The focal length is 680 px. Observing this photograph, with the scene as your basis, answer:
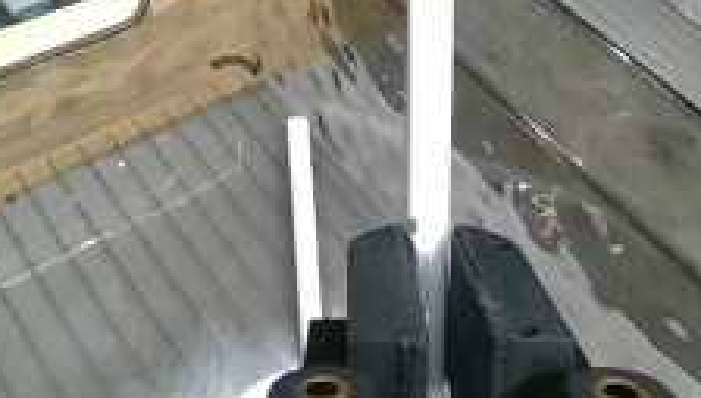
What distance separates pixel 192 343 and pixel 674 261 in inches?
5.02

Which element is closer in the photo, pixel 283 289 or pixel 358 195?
pixel 283 289

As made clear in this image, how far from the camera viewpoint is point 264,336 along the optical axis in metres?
0.196

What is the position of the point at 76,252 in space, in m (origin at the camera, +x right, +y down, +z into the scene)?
(-0.082, 0.016, 0.205)

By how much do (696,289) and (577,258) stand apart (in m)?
0.030

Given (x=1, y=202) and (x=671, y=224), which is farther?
(x=1, y=202)

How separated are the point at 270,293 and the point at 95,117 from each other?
0.083 meters

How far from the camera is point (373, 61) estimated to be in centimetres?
19.2

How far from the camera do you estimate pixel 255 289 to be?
0.669ft

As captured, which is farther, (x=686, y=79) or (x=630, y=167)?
(x=686, y=79)

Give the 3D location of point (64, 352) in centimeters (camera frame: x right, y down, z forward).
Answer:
(-7.9, 4.3, 18.7)

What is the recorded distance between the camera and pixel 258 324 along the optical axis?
0.198 meters

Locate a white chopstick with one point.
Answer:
(427, 54)

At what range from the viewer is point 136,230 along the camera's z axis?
0.212 m

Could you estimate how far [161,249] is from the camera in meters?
0.209

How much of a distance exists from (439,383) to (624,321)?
8.2cm

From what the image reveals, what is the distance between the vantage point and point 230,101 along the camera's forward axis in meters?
0.246

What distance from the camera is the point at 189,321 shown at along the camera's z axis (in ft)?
0.643
